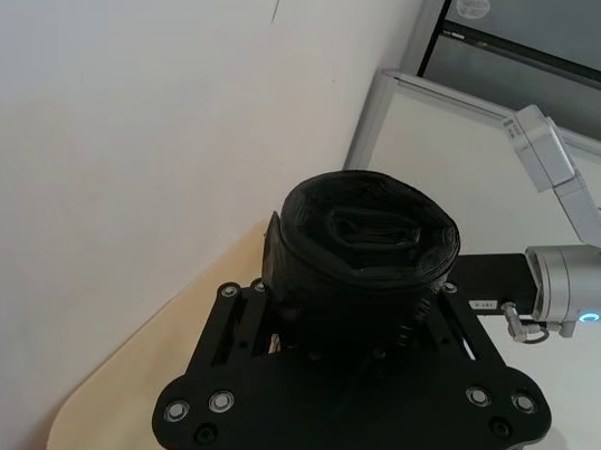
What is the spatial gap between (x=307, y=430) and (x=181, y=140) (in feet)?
0.76

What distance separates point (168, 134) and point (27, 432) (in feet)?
0.64

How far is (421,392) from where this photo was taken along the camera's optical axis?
0.351 feet

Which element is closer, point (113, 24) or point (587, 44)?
point (113, 24)

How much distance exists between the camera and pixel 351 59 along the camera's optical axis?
1.829ft

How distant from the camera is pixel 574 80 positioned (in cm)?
77.0

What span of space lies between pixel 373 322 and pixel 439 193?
67.2 centimetres

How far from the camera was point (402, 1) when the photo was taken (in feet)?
2.21

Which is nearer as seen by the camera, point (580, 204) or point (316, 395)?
point (316, 395)

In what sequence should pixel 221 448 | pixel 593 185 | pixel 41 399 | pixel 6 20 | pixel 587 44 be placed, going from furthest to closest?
pixel 587 44 → pixel 593 185 → pixel 41 399 → pixel 6 20 → pixel 221 448

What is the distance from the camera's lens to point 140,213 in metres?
0.28

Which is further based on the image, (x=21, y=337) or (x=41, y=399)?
(x=41, y=399)

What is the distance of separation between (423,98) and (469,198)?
18.5 centimetres

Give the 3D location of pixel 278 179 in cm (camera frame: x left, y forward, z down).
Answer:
(2.4, 50.2, -5.2)

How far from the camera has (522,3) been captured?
2.485 feet

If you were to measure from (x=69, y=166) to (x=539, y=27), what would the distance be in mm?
839

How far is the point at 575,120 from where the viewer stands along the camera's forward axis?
79.3 centimetres

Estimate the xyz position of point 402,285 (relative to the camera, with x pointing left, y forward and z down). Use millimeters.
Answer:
(-26, 112, 15)

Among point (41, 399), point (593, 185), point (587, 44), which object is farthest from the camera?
point (587, 44)

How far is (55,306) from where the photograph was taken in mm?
246

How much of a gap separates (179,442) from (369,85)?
2.247 ft

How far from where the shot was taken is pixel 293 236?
0.393 ft

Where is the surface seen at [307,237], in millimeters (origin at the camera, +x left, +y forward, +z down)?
(-2, 120, 3)
